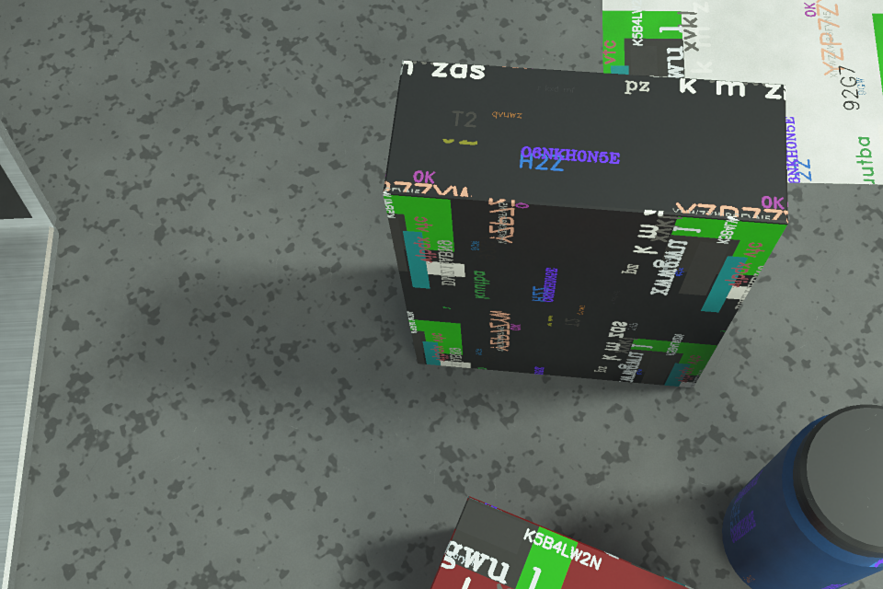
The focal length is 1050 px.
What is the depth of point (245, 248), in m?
0.626
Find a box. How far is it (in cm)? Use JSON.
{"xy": [580, 216], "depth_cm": 40.6}
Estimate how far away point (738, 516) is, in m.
0.508
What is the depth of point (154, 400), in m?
0.591
